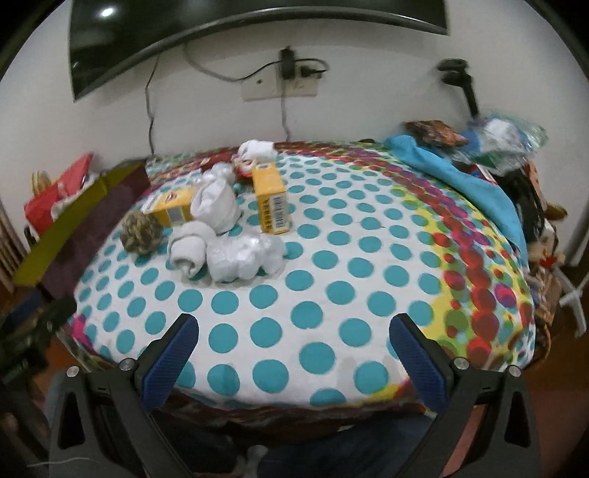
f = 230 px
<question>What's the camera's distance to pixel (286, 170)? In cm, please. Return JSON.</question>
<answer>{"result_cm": 37.0}</answer>
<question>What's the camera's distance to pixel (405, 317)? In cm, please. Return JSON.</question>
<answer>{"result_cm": 9.7}</answer>
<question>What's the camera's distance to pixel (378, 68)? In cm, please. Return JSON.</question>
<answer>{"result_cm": 36.3}</answer>
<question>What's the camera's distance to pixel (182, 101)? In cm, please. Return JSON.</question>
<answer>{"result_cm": 44.0}</answer>
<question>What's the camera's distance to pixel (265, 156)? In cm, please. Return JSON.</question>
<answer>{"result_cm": 37.0}</answer>
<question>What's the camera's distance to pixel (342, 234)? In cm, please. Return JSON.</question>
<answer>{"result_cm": 23.5}</answer>
